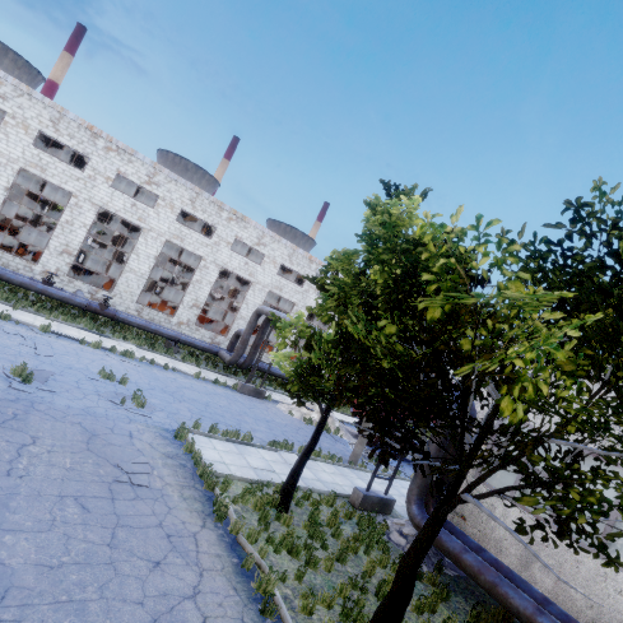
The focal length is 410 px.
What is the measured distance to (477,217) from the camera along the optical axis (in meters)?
5.01

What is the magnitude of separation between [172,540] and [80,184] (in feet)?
86.3

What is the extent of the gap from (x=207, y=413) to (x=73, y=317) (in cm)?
1159

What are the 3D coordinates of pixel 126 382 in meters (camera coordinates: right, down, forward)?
(-7.28, 2.88, 16.79)

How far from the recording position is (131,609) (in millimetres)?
6325

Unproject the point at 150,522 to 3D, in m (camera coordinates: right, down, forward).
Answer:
(-3.30, 4.41, 8.65)

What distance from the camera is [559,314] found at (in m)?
4.77

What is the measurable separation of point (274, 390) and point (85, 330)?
41.0 feet

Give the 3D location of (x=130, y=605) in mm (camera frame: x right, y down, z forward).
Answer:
(-2756, 4538, 6384)

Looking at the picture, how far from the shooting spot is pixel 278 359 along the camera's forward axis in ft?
39.4

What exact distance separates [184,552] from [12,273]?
71.1 feet

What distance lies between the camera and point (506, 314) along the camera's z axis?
18.0 ft

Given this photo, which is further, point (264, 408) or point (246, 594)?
point (264, 408)

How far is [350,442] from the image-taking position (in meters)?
24.0

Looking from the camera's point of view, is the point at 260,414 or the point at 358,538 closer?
the point at 358,538

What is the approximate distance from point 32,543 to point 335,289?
25.6 feet

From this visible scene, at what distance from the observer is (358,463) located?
2024 centimetres

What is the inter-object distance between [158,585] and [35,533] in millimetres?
2242

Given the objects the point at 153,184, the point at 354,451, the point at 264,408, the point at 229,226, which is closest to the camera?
the point at 354,451

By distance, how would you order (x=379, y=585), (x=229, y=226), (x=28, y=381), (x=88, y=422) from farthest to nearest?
(x=229, y=226) → (x=28, y=381) → (x=88, y=422) → (x=379, y=585)

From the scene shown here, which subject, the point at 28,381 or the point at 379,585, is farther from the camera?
the point at 28,381

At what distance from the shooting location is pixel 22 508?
7.59 m

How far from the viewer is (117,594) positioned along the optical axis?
256 inches
